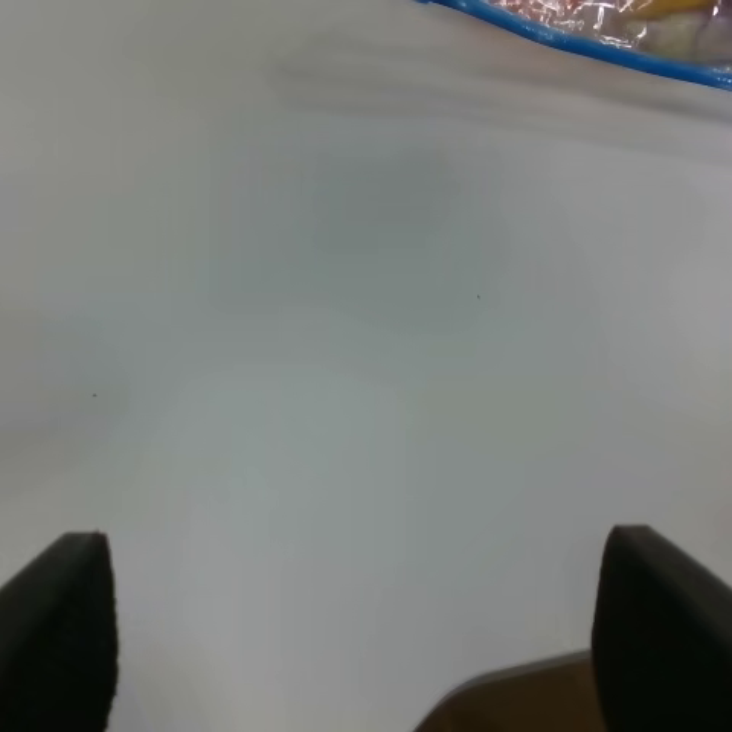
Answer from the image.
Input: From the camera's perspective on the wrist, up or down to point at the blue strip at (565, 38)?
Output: up
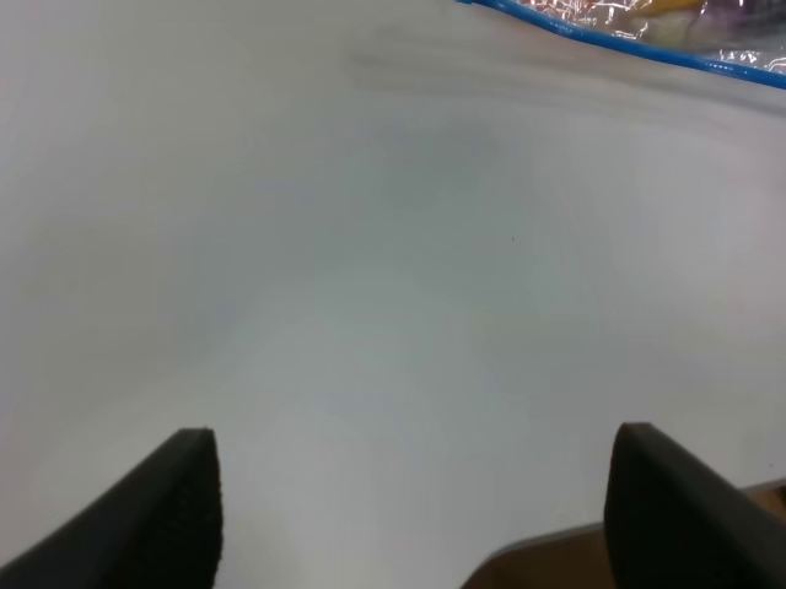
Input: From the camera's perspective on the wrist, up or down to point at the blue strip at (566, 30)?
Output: up
